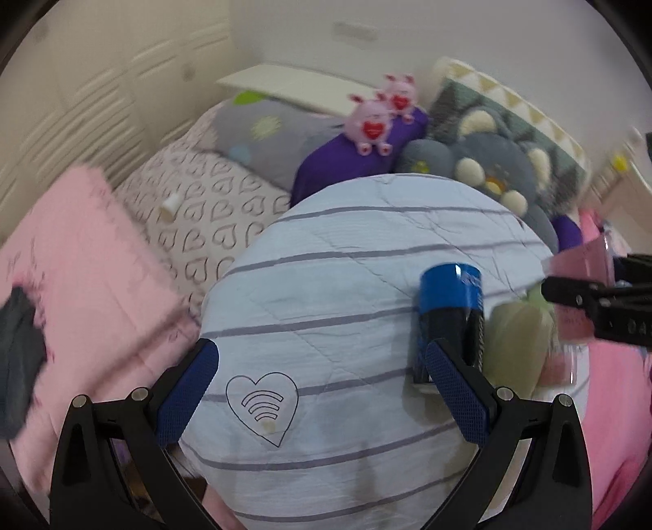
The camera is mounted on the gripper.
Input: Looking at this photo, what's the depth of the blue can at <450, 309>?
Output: ~18.3 cm
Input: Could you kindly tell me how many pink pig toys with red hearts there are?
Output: Two pig toys
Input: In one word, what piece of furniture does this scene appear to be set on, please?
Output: Bed
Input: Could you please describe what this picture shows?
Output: A robot's black gripper jaws reach towards a can with a blue top on a striped white cover, with pink bedding, pillows and soft toys around it.
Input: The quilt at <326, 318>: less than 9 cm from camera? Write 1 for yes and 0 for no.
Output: 0
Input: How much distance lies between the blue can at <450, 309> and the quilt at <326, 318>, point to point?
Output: ~11.1 cm
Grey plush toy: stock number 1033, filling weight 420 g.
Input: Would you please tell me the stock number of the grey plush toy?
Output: The stock number of the grey plush toy is 1033.
